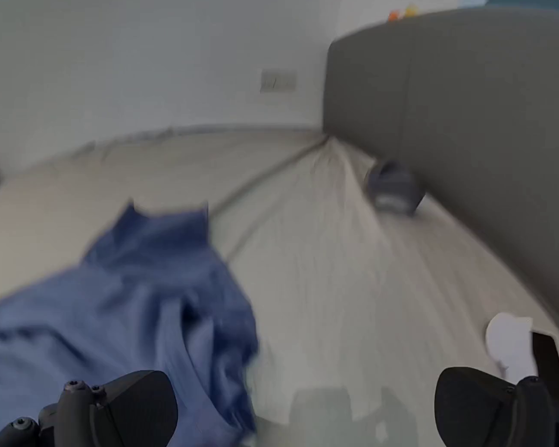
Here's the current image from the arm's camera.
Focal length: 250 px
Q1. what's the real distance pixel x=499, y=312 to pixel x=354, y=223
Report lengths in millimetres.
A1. approx. 265 mm

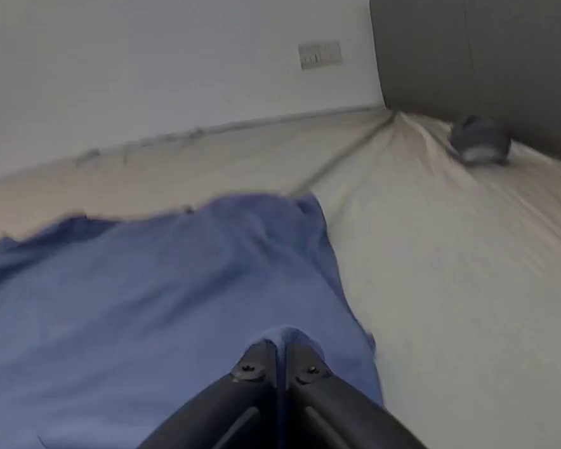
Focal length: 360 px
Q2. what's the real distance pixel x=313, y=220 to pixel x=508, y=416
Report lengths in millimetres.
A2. approx. 314 mm

